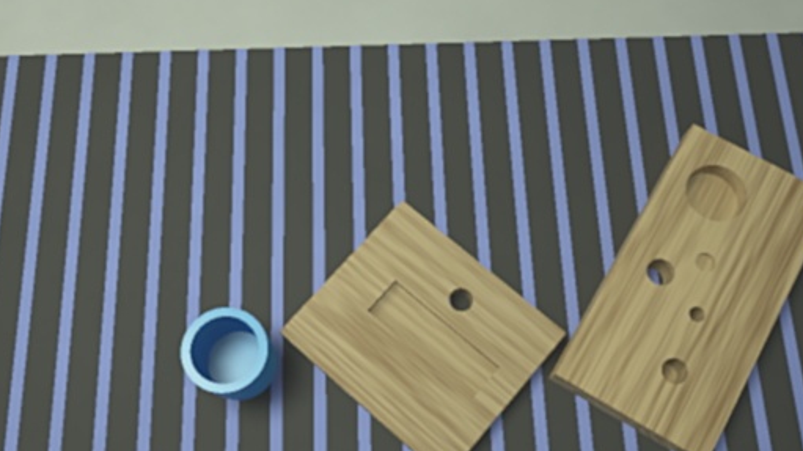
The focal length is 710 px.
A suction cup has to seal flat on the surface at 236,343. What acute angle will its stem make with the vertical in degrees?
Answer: 0°
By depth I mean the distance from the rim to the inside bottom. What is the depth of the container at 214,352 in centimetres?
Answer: 3.9cm
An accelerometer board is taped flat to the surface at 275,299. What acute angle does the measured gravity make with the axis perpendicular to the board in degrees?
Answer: 0°
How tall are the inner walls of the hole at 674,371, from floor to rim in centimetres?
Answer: 1.7cm
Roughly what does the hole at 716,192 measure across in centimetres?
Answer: 3.9cm
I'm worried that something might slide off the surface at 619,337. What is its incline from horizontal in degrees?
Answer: 0°
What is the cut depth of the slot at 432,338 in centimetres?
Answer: 0.6cm
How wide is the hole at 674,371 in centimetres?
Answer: 1.6cm
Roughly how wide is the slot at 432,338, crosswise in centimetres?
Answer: 2.6cm
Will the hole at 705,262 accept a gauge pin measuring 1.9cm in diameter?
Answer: Nope
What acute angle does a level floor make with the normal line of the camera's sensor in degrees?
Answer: 69°
